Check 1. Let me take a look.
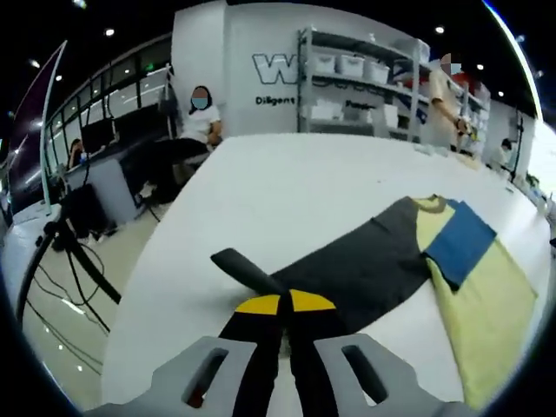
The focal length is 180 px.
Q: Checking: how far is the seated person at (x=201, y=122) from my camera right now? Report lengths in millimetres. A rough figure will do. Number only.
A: 1626
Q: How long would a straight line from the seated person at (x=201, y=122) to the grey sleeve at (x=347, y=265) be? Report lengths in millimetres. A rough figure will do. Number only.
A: 1930
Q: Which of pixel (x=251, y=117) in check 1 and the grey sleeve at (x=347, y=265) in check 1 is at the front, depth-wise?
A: grey sleeve at (x=347, y=265) in check 1
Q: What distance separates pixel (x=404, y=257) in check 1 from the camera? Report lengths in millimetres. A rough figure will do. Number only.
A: 211
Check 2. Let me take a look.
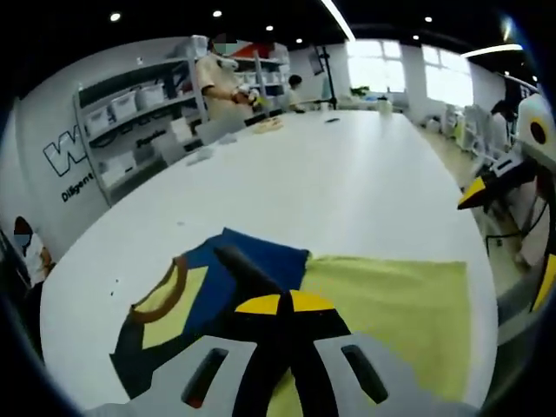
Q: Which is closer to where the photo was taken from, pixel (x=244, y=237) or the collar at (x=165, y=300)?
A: collar at (x=165, y=300)
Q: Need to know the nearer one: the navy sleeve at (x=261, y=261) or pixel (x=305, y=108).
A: navy sleeve at (x=261, y=261)
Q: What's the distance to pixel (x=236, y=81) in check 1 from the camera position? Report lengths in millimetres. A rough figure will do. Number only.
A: 1968
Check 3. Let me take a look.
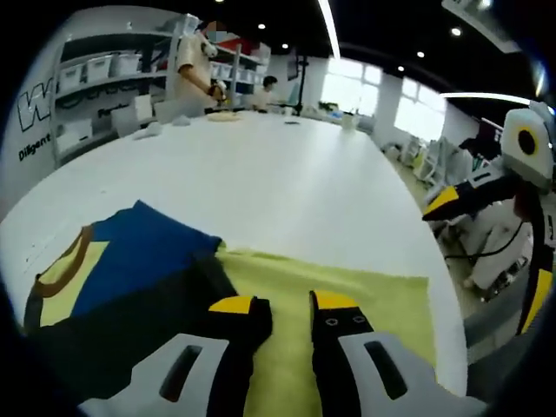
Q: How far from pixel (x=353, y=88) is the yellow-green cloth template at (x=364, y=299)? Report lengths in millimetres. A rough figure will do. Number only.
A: 5997
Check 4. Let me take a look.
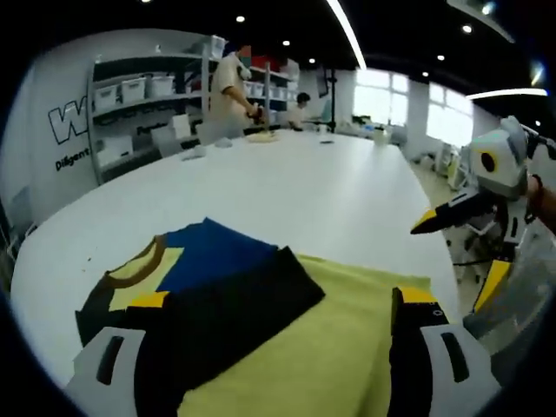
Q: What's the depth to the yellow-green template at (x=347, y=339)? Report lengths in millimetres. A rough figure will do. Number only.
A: 146
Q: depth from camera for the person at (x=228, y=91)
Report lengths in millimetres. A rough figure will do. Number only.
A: 1072
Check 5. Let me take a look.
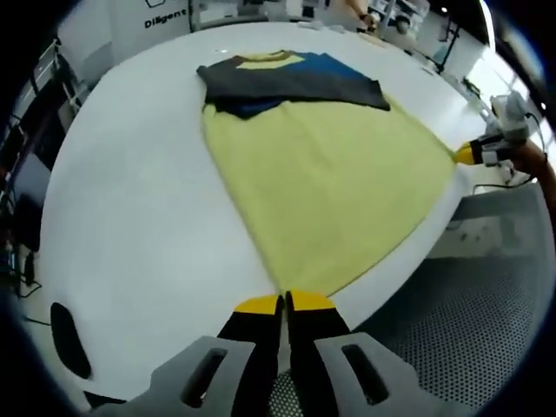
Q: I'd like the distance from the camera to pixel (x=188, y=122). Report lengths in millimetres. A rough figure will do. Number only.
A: 194
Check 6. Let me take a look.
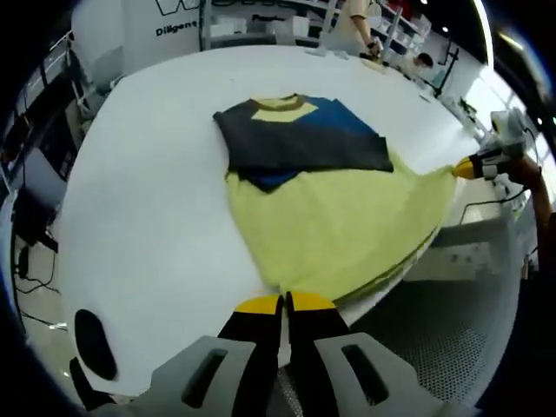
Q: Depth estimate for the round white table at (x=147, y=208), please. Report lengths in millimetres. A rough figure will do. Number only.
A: 206
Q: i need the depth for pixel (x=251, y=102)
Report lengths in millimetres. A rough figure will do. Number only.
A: 347
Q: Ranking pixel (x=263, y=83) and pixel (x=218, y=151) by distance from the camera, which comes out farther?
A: pixel (x=263, y=83)
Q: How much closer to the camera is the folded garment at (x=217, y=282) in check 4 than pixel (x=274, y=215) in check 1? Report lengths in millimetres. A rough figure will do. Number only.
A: 102
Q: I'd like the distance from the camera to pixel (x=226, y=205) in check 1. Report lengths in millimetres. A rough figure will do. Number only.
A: 340
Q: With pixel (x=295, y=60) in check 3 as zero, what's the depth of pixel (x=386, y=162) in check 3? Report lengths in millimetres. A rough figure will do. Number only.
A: -679
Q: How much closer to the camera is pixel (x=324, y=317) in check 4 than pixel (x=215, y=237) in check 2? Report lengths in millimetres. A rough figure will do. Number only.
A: 125
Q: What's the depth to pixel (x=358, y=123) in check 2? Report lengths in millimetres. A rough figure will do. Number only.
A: 899
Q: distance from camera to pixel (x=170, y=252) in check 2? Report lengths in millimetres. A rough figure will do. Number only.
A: 292
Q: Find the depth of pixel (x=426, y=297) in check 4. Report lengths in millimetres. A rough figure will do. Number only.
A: 69
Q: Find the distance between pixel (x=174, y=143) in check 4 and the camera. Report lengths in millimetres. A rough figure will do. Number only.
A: 1650
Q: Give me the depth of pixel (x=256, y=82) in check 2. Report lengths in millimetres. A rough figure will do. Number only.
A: 2870
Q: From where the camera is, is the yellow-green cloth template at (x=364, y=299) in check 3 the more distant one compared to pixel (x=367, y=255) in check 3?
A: No
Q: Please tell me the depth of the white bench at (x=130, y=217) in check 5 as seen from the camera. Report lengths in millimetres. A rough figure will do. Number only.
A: 136
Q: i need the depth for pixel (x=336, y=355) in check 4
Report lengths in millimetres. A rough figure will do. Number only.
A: 131
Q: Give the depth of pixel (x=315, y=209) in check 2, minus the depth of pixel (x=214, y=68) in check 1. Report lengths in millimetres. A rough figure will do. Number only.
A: -1277
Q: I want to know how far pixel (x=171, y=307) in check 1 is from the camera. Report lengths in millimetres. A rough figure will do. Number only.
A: 162
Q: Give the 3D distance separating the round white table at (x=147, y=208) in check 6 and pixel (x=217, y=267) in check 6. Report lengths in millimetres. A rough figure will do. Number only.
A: 133
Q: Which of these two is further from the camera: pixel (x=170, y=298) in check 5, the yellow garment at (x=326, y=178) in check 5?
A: yellow garment at (x=326, y=178) in check 5
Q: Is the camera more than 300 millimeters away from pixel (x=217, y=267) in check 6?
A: No
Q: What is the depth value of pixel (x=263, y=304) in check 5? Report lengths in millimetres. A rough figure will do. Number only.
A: 91
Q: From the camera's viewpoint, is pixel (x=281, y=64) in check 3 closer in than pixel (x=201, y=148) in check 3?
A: No
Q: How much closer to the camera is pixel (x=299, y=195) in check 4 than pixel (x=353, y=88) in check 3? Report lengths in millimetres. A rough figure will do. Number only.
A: 3967
